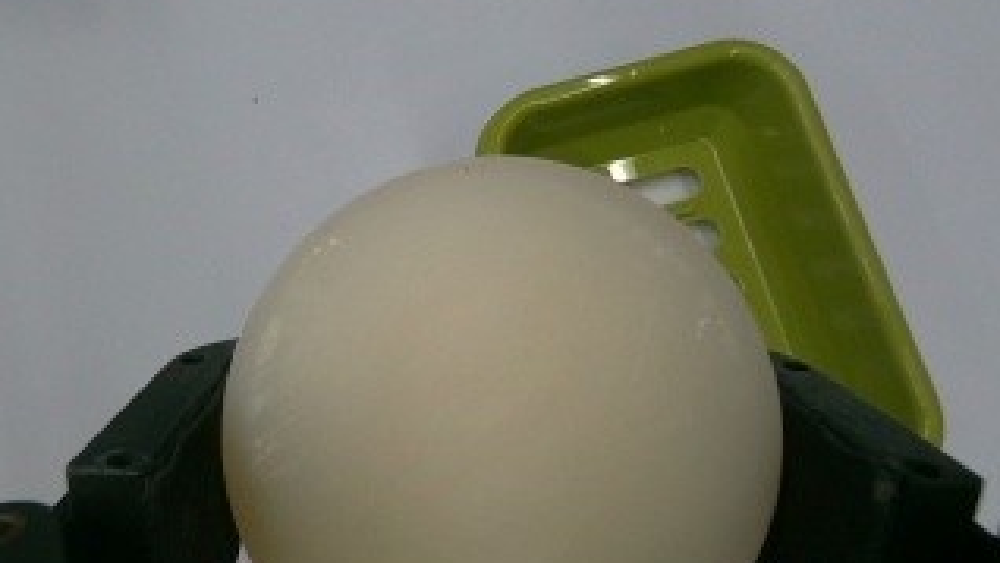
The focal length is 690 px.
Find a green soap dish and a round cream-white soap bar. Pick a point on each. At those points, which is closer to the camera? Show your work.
Green soap dish: at (696, 121), depth ≈ 20.5 cm
Round cream-white soap bar: at (504, 416), depth ≈ 7.3 cm
Depths: 7.3 < 20.5
Closer to the camera: round cream-white soap bar
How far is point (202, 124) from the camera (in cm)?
22.9
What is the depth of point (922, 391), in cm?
16.7
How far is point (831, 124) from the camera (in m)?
0.219
